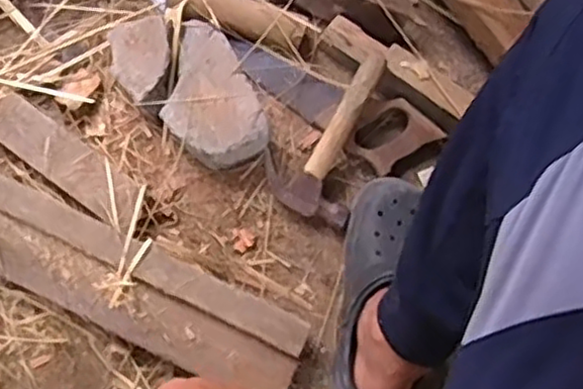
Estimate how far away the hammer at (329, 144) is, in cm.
84.9
